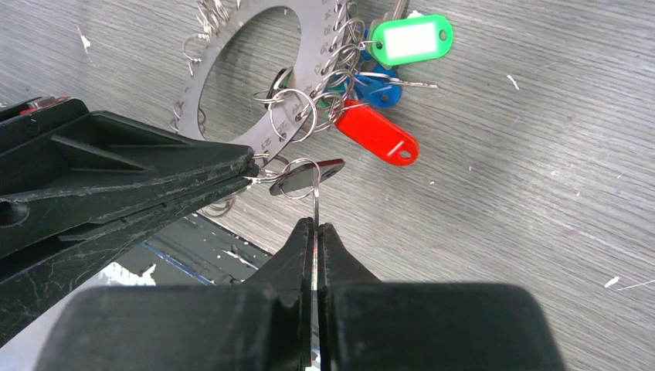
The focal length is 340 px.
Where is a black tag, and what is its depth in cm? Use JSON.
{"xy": [296, 181], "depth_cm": 15.9}
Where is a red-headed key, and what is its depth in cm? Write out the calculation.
Position in the image: (362, 124)
Endpoints: (367, 149), (387, 120)
Size in pixels = √((387 − 367)² + (149 − 120)²) = 35 px
Actual size ≈ 1.7 cm
Depth = focal length × actual size / size in pixels = 340 × 1.7 / 35 = 16.5 cm
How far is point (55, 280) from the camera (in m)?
0.115
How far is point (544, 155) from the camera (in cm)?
18.0
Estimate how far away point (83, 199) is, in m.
0.112
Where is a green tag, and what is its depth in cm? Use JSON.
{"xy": [415, 39], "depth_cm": 16.4}
